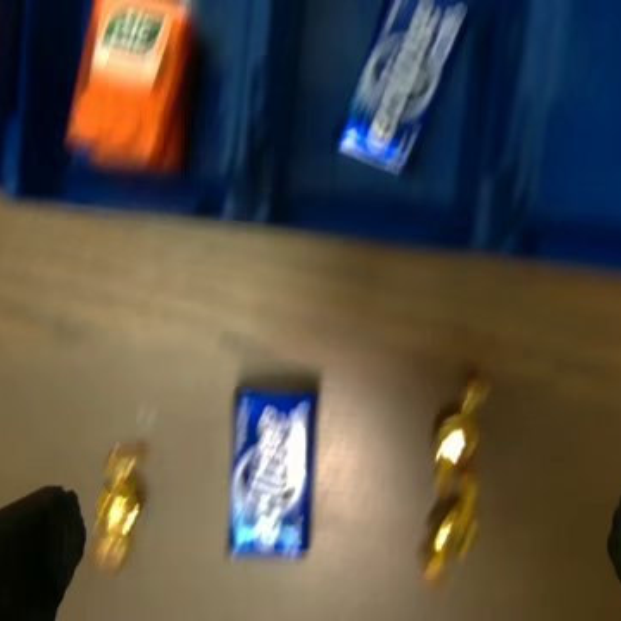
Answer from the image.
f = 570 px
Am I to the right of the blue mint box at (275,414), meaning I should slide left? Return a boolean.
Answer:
true
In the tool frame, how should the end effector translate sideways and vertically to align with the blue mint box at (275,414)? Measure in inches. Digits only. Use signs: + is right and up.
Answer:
(-1.5, -3.4)
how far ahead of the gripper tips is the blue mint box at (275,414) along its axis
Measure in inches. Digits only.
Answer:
5.1
